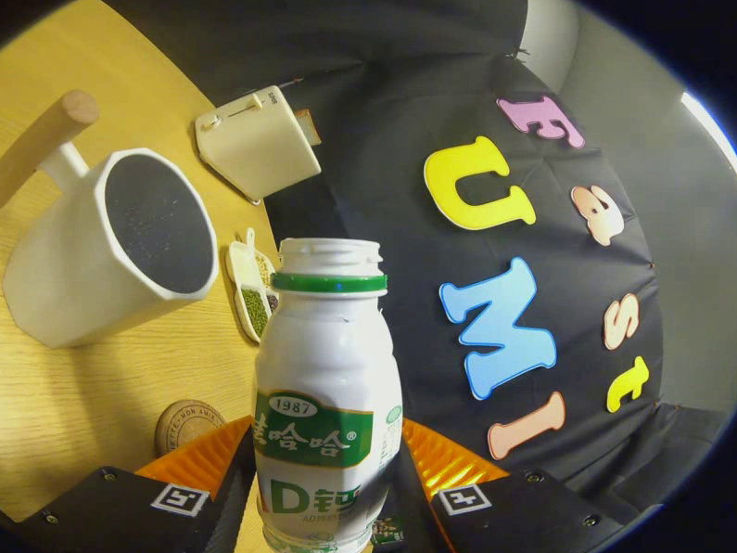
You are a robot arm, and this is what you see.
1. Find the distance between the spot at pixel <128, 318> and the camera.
0.093 m.
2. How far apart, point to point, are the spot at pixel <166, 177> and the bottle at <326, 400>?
0.125 m.
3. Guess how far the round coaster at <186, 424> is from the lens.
0.163 m.
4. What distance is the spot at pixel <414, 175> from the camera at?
0.741 m.
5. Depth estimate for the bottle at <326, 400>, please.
0.081 m.
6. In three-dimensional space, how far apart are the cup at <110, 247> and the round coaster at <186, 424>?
0.174 m.
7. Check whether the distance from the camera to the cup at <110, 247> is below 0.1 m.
Yes.
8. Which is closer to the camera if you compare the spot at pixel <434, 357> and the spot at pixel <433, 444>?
The spot at pixel <433, 444>.
